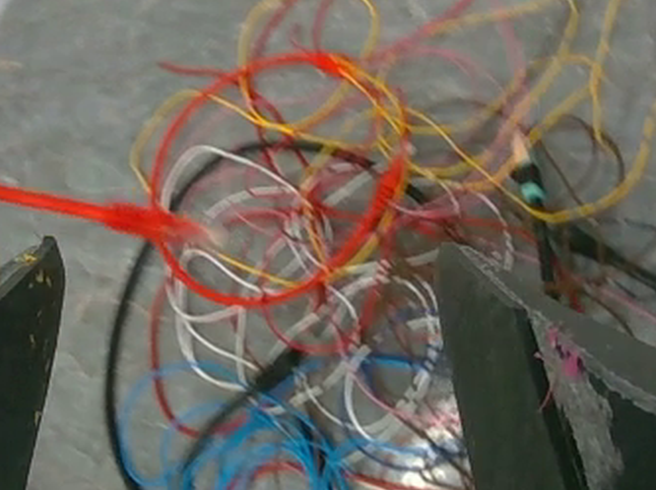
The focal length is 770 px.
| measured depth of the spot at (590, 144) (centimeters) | 43.5 |
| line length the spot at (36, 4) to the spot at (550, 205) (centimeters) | 51.6 |
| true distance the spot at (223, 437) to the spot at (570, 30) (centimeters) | 31.7 |
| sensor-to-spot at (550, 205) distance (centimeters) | 43.3 |
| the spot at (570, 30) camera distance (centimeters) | 45.9 |
